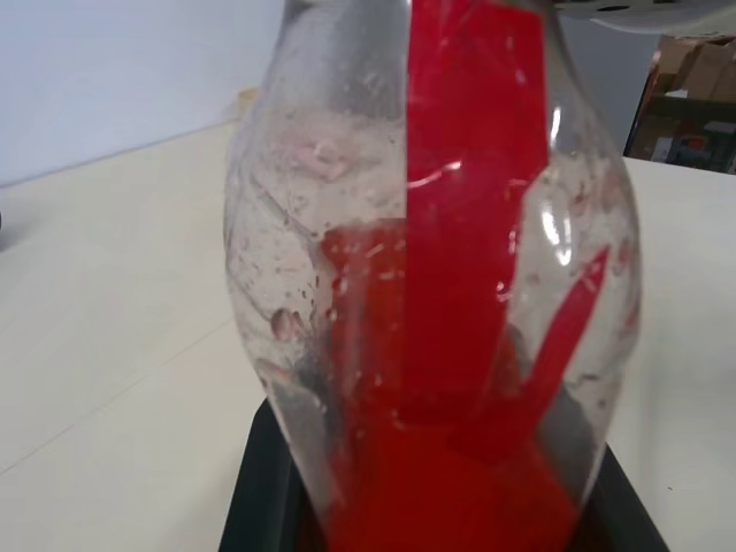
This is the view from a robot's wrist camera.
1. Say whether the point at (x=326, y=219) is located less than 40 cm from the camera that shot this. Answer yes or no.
yes
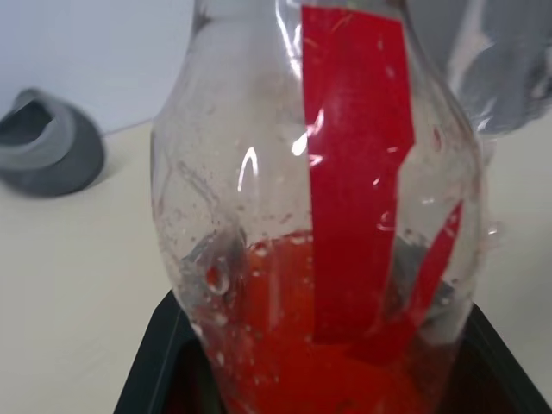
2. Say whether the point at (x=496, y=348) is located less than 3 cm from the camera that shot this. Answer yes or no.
no
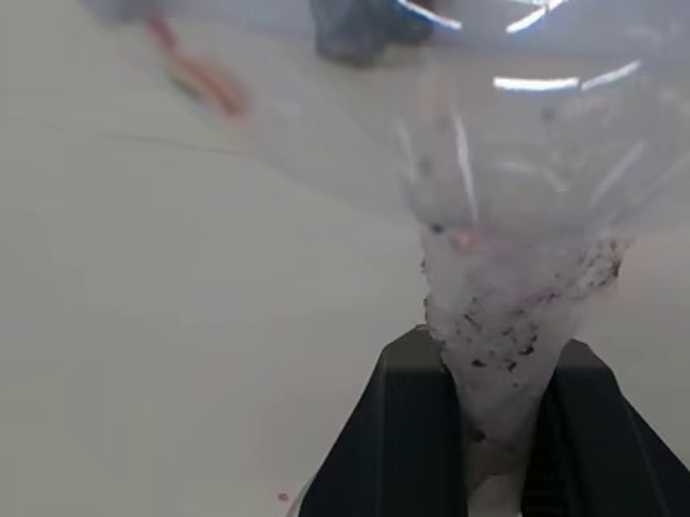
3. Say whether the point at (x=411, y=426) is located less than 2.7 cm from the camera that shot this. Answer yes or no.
no
